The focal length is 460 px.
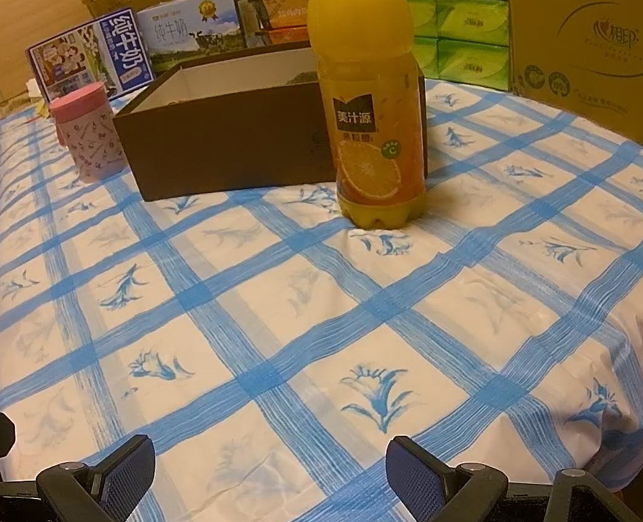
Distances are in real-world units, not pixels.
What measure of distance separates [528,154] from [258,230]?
0.345m

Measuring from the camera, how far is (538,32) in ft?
1.999

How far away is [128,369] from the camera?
0.328 m

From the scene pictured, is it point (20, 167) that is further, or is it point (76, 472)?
point (20, 167)

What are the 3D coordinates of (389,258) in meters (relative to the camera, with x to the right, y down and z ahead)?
(0.059, -0.003, 0.398)

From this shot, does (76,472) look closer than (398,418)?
Yes

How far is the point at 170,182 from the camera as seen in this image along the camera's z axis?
20.63 inches

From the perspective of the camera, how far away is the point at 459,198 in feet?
1.515

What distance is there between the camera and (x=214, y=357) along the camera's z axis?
329 millimetres

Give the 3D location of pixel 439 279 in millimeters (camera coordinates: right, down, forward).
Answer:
(96, 13, 368)

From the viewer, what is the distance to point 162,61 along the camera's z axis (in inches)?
43.13

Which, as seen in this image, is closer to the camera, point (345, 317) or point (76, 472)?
point (76, 472)

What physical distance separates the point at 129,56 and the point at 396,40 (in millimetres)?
943

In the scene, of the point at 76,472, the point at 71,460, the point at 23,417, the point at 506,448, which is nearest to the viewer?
the point at 76,472

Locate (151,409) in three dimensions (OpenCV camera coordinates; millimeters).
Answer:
(-118, 102, 295)

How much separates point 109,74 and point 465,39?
0.829 metres

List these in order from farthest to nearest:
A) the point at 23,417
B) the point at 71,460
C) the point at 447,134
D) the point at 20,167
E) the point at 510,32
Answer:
the point at 20,167 > the point at 510,32 > the point at 447,134 > the point at 23,417 > the point at 71,460

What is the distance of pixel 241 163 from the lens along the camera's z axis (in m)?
0.503

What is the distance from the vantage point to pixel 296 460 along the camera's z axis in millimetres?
253

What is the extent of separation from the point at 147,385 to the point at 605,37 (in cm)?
70.7

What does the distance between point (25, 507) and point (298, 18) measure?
1071 mm

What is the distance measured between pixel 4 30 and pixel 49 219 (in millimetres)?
1420

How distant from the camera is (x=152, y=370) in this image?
1.067 feet
